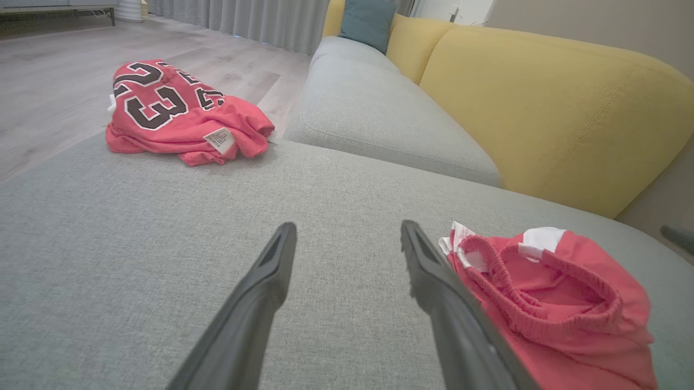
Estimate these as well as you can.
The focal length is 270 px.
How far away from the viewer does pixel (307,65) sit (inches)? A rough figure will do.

roughly 110 in

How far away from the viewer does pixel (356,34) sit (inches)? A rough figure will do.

roughly 94 in

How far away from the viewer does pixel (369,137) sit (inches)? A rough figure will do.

roughly 24 in

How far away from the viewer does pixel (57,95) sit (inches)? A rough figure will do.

roughly 41 in

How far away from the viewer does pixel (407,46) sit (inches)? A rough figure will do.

roughly 73 in

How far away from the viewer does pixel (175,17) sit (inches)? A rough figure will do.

roughly 119 in

